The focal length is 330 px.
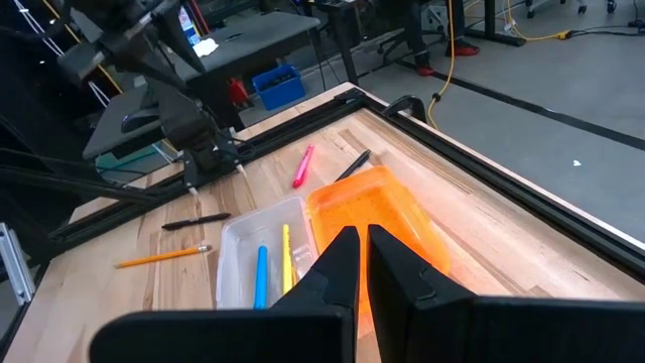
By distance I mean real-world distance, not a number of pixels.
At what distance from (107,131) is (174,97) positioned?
56.0cm

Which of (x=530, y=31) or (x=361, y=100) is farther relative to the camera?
(x=530, y=31)

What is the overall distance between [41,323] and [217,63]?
0.729 metres

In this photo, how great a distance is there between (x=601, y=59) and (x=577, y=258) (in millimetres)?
2668

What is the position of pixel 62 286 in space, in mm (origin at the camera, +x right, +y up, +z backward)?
(-460, -182, -559)

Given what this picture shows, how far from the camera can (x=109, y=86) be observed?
2.368 metres

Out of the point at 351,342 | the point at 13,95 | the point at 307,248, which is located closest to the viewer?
the point at 351,342

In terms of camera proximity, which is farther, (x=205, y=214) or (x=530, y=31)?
(x=530, y=31)

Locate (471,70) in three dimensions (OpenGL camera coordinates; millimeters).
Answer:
(1187, 931, -2697)

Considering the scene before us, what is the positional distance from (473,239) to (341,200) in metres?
0.202

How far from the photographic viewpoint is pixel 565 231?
14.21 inches

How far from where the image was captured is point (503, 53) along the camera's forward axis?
2.745 metres

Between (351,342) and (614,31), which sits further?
(614,31)

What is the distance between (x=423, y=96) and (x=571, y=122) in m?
1.037

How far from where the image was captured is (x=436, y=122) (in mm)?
2231

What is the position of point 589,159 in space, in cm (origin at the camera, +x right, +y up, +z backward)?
(127.4, 10.9, -157.7)

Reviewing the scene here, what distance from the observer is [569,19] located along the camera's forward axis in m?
2.859

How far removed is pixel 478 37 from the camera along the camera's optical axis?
315.3cm

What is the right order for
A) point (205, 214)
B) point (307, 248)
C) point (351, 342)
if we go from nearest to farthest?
point (351, 342)
point (307, 248)
point (205, 214)

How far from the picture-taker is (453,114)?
7.386 feet

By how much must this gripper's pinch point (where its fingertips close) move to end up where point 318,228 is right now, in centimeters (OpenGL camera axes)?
(-2.4, -4.9, -36.5)

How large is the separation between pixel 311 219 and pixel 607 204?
1.486 m

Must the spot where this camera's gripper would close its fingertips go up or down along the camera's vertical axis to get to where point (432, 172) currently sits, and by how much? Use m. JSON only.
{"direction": "up", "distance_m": 0.033}

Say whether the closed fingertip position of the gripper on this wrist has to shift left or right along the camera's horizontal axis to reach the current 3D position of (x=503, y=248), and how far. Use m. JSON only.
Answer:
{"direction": "right", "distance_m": 0.189}

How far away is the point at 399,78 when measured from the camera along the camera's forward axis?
9.748 ft

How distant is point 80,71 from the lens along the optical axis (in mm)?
322

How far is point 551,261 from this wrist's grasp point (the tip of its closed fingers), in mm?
328
